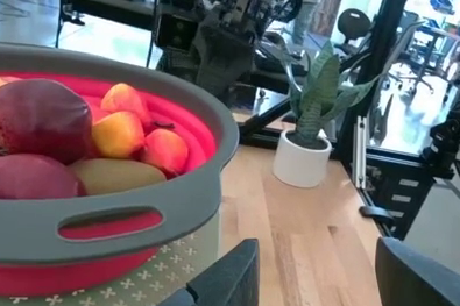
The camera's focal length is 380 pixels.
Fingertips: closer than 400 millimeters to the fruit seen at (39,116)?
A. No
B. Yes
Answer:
B
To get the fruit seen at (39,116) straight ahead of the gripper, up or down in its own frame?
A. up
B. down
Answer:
A
